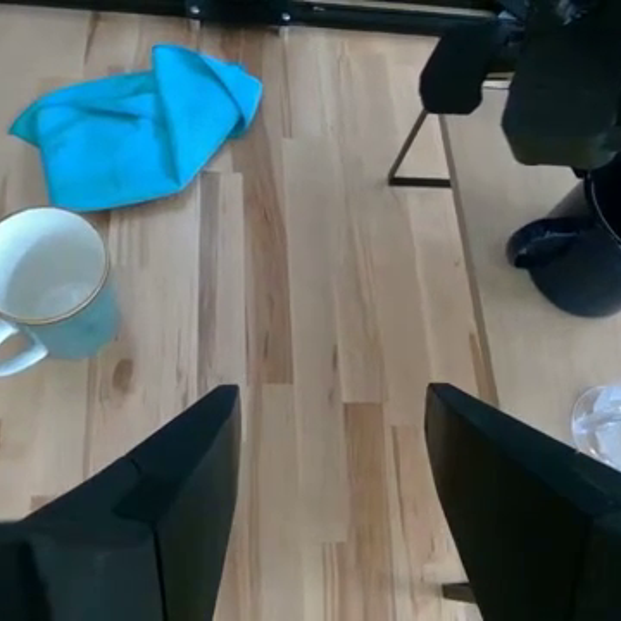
> Image question: is the teal cloth at (128, 130) up or down from the handle at (542, 238)?
Up
> Toward the teal cloth at (128, 130): does the handle at (542, 238) go closer to the camera or farther from the camera?
Farther
> To get to the teal cloth at (128, 130) in this view, which way must the handle at (542, 238) slide, left or right?
Left
